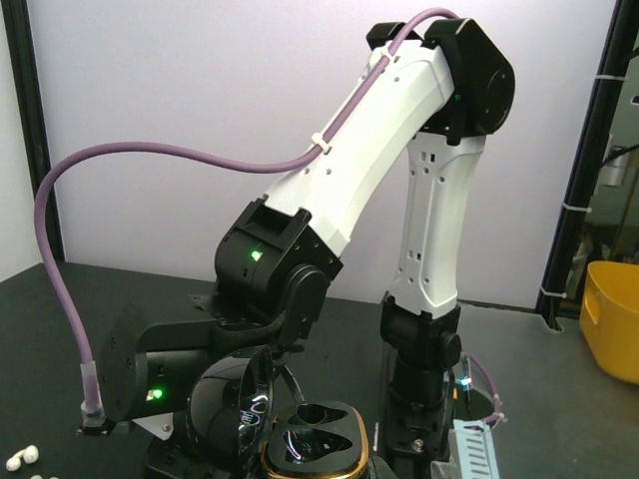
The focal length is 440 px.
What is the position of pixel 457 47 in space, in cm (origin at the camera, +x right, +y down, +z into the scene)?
(10.4, -14.5, 32.8)

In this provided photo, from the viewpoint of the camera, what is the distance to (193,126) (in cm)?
81.0

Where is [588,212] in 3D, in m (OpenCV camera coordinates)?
(0.450, -0.046, 0.726)

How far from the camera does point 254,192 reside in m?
0.830

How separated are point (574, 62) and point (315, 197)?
60.2 cm

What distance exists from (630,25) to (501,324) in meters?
0.493

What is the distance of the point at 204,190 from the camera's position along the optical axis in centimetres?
84.7

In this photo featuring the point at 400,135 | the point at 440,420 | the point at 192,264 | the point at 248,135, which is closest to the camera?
the point at 400,135

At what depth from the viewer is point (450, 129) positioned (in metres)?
0.393

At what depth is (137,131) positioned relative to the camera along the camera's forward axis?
0.830 metres

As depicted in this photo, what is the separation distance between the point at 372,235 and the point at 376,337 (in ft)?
0.674

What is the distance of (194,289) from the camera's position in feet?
2.693

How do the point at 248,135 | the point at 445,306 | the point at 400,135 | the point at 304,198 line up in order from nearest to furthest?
the point at 304,198 < the point at 400,135 < the point at 445,306 < the point at 248,135

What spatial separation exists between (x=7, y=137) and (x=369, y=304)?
747 mm

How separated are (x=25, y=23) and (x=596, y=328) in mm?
1100

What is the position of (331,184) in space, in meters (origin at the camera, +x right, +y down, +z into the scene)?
(0.009, -0.039, 0.307)

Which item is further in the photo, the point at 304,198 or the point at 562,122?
the point at 562,122

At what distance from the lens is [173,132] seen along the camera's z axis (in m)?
0.820

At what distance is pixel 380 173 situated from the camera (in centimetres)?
33.8

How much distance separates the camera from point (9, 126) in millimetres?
803

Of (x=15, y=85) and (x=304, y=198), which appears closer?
(x=304, y=198)

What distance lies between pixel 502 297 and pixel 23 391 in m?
0.773

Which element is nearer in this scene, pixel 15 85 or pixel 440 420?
pixel 440 420
